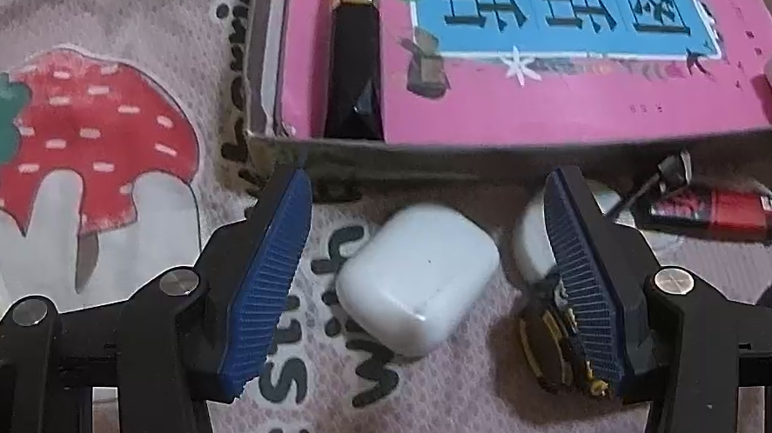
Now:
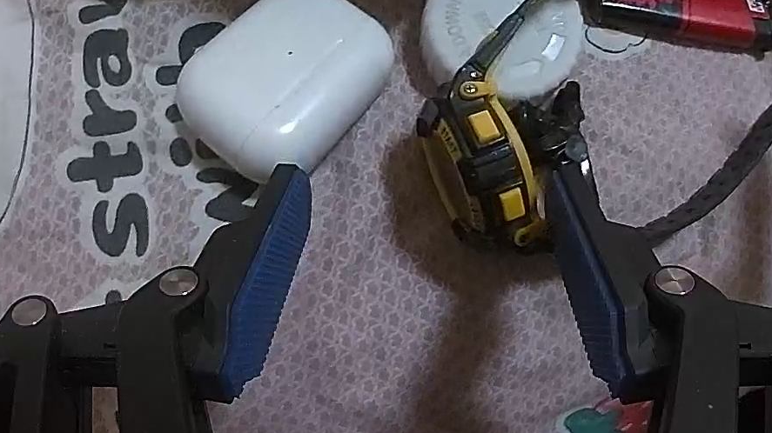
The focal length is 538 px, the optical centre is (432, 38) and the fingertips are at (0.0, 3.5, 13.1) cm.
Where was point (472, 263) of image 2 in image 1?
[547, 405]
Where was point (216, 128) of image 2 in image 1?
[367, 312]
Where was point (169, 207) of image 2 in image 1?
[324, 368]
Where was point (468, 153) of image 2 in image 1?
[566, 332]
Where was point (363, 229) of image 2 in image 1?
[473, 385]
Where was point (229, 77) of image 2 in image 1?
[381, 278]
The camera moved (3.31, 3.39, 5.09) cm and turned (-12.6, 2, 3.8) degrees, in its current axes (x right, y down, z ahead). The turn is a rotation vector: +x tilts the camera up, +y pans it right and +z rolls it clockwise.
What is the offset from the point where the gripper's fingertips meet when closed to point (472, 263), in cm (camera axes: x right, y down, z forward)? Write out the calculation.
In image 1: (547, 405)
Lens distortion: too large to triangulate
Depth by eye ≈ 13.7 cm
Right of the camera ≈ 1.1 cm
Down from the camera ≈ 6.1 cm
Offset = (right, down, depth) - fingertips = (1.1, 6.1, 13.7) - (0.0, 3.5, 13.1) = (1.1, 2.6, 0.6) cm
Is that point where the fingertips would close? no
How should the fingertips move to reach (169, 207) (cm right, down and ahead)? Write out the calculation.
In image 1: (324, 368)
Lens distortion: too large to triangulate
Depth by eye ≈ 12.5 cm
Right of the camera ≈ -7.0 cm
Down from the camera ≈ 4.5 cm
Offset = (right, down, depth) - fingertips = (-7.0, 4.5, 12.5) - (0.0, 3.5, 13.1) = (-7.0, 1.0, -0.6) cm
Is that point where the fingertips would close? no
